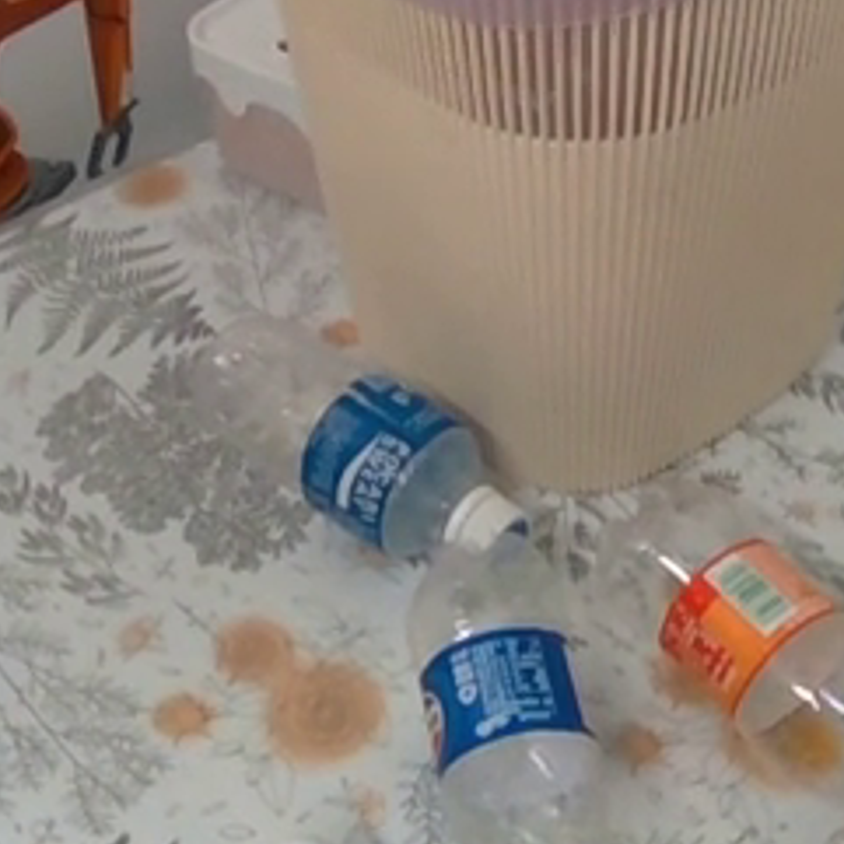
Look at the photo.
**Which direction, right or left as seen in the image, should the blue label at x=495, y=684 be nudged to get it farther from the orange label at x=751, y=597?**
Left

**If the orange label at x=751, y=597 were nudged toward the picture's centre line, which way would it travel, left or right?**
Left

